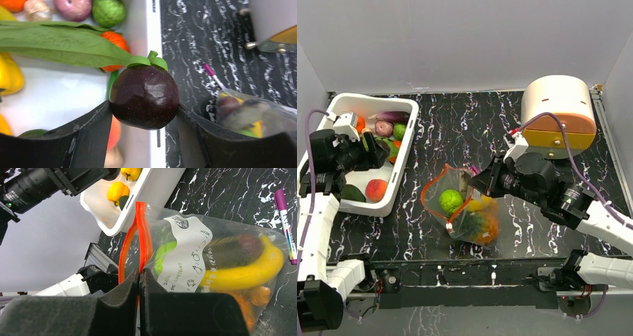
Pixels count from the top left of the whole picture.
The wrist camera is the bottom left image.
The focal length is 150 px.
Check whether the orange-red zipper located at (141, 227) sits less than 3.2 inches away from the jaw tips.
yes
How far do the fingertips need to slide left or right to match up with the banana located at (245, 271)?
0.156 meters to the right
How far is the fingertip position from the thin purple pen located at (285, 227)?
0.290 meters
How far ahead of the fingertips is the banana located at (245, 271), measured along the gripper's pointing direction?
0.040 meters
